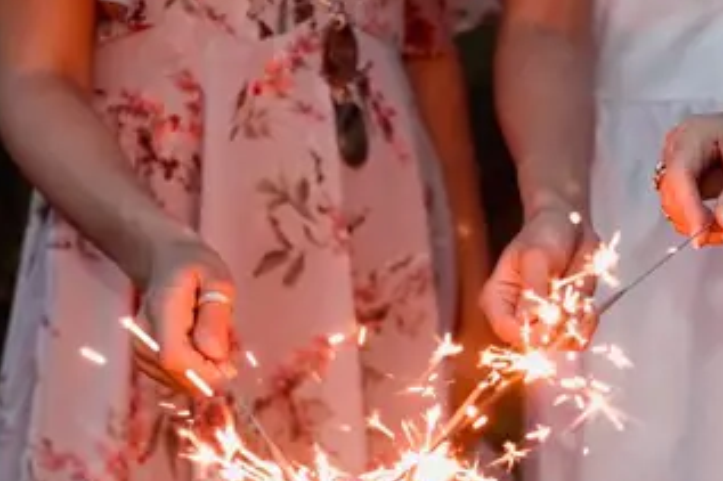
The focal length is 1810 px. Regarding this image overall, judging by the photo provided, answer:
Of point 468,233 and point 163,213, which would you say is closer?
point 163,213

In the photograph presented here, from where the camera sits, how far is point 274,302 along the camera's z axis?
3.96ft

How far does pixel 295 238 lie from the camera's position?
47.4 inches

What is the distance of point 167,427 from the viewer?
3.93ft

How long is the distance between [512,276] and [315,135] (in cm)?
23

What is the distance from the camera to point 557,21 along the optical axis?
1.16 metres

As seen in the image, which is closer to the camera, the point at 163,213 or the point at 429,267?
the point at 163,213

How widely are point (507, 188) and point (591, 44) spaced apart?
143 cm

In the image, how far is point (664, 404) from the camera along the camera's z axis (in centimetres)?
116

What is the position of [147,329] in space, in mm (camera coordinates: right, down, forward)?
(-121, 51, 1031)

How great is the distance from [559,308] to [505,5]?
27cm

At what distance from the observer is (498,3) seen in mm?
1342

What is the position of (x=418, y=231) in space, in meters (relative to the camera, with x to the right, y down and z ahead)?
(0.04, -0.01, 1.27)

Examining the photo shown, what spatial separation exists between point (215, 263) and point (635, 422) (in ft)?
1.02

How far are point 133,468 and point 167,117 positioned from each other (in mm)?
230

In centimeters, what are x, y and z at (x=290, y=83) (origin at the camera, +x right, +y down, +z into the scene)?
(-5, -10, 120)

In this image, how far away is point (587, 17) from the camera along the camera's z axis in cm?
117

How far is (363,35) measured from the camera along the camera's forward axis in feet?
4.07

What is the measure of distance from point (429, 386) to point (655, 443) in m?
0.18

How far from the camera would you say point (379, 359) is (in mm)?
1257
